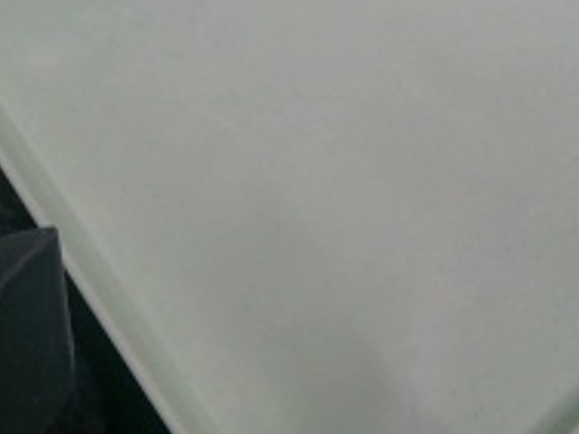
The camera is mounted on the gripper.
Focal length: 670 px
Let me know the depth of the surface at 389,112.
around 213 millimeters

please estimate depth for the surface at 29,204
around 201 millimeters

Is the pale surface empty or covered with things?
The part of the pale surface in view is empty.

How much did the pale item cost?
Can't tell from a photo.

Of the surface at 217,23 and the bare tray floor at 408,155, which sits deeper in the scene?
the surface at 217,23

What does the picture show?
A close, blurry view of a plain pale grey surface with a raised edge, with a dark angular part at the lower left.

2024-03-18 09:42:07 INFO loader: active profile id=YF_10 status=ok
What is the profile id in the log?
The profile id is YF_10.

